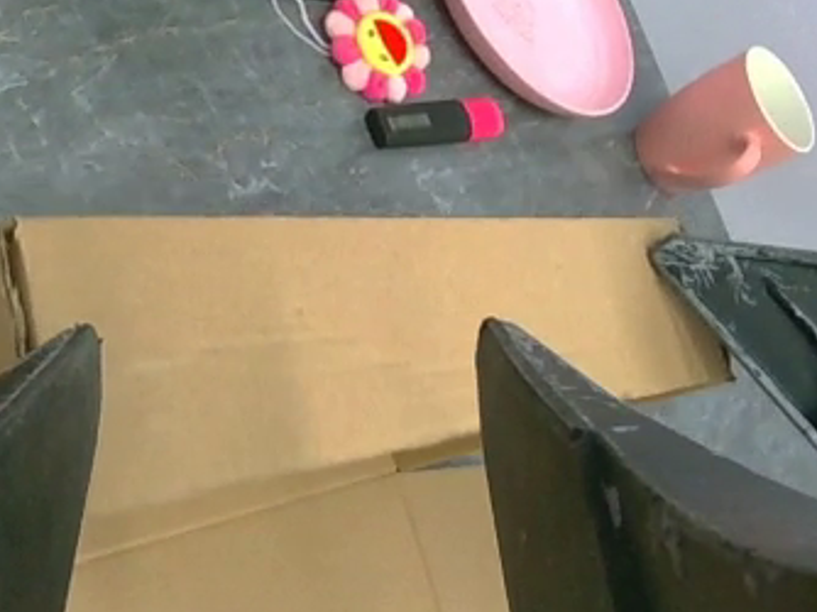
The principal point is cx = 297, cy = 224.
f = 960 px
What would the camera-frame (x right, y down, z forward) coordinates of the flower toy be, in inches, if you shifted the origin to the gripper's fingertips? (1.9, -4.7, 15.9)
